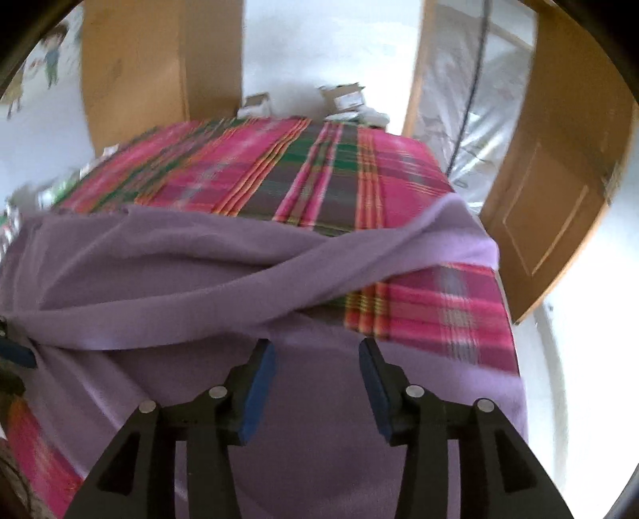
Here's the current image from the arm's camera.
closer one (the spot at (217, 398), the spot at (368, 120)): The spot at (217, 398).
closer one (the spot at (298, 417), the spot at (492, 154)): The spot at (298, 417).
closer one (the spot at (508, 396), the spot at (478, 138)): The spot at (508, 396).
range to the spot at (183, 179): 11in.
